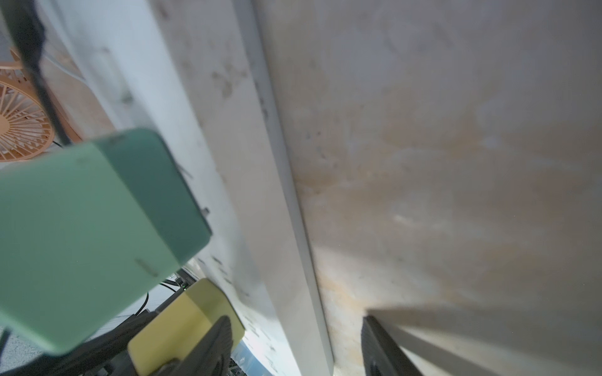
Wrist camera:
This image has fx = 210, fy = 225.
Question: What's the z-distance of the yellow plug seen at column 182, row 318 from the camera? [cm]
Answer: The camera is 10.6 cm from the yellow plug seen at column 182, row 318.

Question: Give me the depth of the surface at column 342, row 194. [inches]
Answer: It's about 2.5 in away.

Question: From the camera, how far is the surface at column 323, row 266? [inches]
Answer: Approximately 3.6 in.

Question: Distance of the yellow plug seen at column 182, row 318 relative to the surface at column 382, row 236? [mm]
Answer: It comes to 104 mm.

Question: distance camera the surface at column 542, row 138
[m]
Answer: 0.034 m from the camera.

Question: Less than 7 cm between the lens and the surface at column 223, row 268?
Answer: No

